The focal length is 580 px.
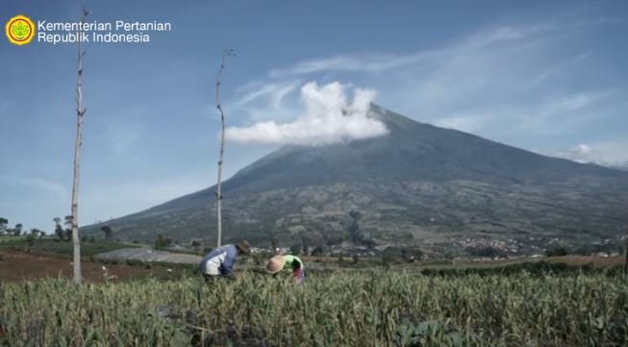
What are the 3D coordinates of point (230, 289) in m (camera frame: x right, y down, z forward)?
(-1.24, 1.73, 8.68)

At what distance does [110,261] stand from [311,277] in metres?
41.7

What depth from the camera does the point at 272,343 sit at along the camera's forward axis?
21.8 ft

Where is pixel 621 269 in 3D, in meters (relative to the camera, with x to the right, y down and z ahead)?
(8.47, 2.65, 16.09)

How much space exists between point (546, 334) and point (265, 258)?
2179 inches

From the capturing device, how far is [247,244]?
12.2m

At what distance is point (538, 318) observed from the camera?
6645 millimetres

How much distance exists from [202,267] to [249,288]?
3588 millimetres

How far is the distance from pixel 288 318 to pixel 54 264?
1489 inches

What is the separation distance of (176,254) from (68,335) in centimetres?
7159

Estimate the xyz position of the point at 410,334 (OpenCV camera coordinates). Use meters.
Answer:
(0.91, 1.53, 5.52)

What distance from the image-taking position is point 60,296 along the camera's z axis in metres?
9.51

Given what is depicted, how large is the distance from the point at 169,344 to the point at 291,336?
4.30 feet

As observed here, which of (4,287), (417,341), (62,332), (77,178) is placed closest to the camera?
(417,341)

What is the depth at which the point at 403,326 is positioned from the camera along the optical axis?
18.8 ft

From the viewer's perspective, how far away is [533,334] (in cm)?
661

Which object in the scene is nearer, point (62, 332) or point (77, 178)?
point (62, 332)

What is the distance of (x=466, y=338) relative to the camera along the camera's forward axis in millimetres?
4895

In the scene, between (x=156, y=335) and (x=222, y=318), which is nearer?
(x=156, y=335)

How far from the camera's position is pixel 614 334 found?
19.1 ft

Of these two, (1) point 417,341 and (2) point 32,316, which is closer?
(1) point 417,341

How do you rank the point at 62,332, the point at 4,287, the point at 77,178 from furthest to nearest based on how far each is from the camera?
the point at 77,178 > the point at 4,287 > the point at 62,332

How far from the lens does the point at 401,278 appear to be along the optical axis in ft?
29.5
